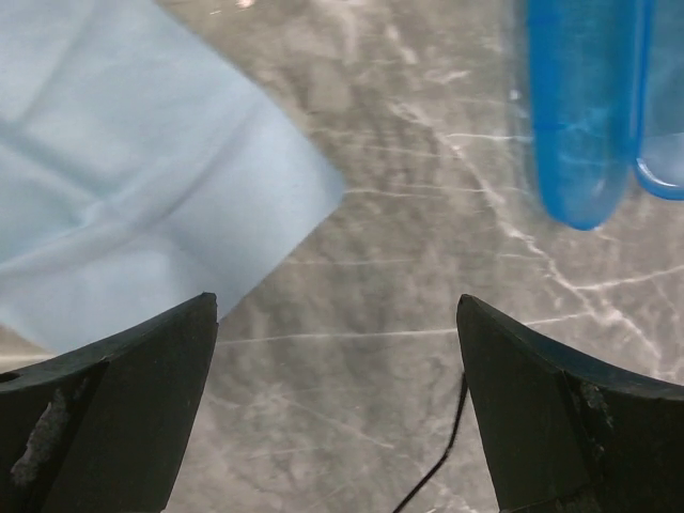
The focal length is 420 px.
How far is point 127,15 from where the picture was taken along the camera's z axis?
0.13 metres

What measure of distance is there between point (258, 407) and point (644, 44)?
0.26 m

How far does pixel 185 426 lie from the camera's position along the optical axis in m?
0.12

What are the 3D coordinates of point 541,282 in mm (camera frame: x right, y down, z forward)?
(111, 17, 243)

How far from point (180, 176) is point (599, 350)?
0.29m

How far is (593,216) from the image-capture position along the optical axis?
21.2 cm

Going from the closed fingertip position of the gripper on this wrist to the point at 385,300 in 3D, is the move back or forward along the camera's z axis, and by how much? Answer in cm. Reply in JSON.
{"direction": "forward", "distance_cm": 6.3}

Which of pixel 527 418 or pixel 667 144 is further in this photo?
pixel 667 144

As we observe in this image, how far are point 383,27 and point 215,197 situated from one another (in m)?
0.09

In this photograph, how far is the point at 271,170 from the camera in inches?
6.62

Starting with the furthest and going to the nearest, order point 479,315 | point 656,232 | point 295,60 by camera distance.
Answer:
point 656,232
point 295,60
point 479,315

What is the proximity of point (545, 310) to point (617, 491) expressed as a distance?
206mm

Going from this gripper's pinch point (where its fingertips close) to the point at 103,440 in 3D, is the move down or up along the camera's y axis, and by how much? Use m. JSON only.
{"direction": "down", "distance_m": 0.018}

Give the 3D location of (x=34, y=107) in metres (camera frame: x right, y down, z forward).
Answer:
(-0.103, -0.048, 0.135)

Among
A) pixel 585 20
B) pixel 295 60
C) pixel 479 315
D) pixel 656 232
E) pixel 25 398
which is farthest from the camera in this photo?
pixel 656 232

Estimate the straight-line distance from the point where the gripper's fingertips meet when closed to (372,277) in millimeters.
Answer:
58

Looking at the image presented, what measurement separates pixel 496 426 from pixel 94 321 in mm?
155

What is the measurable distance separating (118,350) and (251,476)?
170 mm

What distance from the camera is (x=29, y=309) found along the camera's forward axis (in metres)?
0.16

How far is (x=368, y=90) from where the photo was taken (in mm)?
168

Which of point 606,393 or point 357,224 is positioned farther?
point 357,224

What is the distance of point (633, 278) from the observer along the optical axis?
0.27m

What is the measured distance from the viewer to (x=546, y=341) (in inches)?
3.90

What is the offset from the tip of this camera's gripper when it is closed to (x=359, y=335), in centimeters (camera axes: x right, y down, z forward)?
(1.0, 2.3, 6.6)

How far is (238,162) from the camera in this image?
0.16 m

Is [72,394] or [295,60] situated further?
[295,60]

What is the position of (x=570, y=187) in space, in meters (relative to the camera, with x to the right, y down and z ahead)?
(0.117, -0.035, 0.221)
